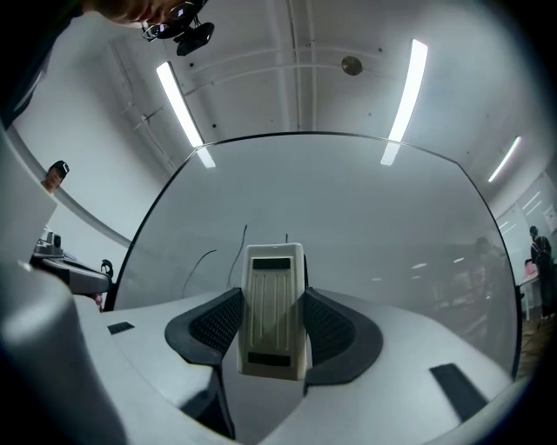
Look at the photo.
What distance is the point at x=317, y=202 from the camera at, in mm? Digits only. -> 237
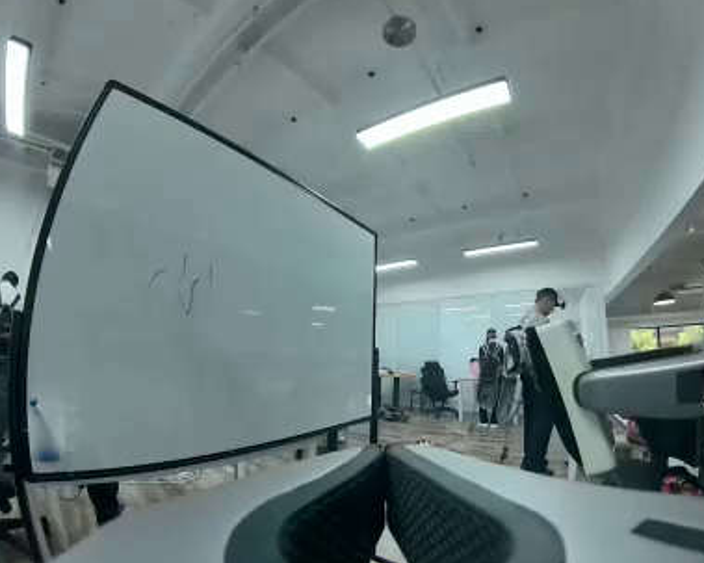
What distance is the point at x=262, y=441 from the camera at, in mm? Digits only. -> 771
